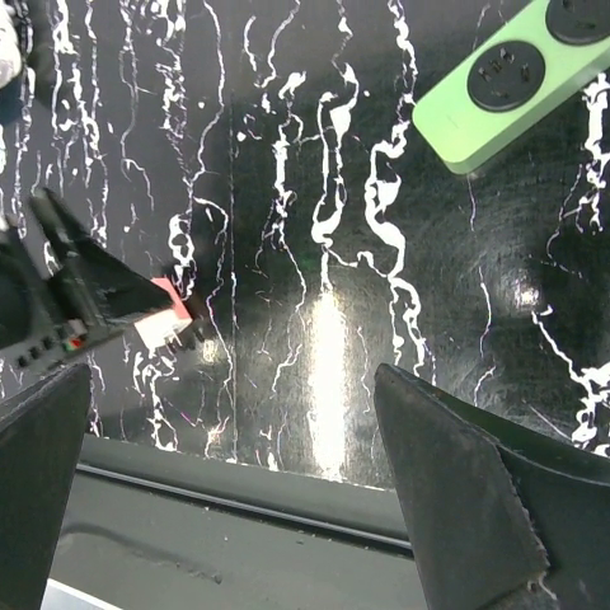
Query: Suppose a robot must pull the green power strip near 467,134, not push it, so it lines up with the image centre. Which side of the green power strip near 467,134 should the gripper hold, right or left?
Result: left
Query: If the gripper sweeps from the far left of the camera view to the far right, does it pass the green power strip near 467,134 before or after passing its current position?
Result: after
